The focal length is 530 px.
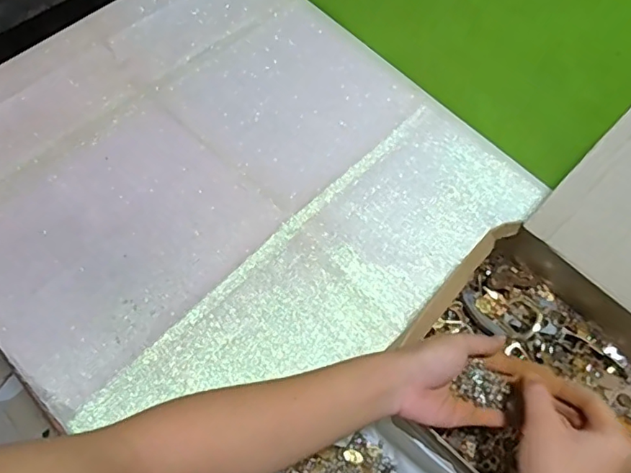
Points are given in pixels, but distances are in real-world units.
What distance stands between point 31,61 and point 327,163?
42.6cm

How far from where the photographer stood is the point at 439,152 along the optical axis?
703mm

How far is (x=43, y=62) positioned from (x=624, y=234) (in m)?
0.722

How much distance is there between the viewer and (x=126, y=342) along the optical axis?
1.830 feet

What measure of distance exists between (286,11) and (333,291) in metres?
0.434

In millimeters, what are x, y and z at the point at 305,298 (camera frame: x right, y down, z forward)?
(-13, 68, 600)

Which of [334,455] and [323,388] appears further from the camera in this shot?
[334,455]

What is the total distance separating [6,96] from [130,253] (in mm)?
286

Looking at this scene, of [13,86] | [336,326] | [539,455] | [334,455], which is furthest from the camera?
[13,86]

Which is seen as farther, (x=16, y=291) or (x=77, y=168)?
(x=77, y=168)

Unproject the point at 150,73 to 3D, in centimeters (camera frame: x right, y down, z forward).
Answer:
(-22.8, -22.6, 71.0)

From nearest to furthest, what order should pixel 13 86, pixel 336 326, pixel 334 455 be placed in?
pixel 334 455
pixel 336 326
pixel 13 86

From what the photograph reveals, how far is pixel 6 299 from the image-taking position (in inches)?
22.22

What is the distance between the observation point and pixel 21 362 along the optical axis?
21.11 inches

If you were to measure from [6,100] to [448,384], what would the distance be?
2.057ft

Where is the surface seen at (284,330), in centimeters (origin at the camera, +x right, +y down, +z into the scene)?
(-3.5, 10.1, 58.4)

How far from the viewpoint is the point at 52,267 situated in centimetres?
58.3

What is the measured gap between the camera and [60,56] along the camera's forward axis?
0.699 metres

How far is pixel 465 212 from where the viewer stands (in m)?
0.672

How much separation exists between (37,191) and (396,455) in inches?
19.57

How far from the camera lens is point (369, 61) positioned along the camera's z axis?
2.465 ft

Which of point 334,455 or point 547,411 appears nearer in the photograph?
point 547,411

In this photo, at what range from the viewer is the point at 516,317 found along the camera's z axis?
22.97 inches
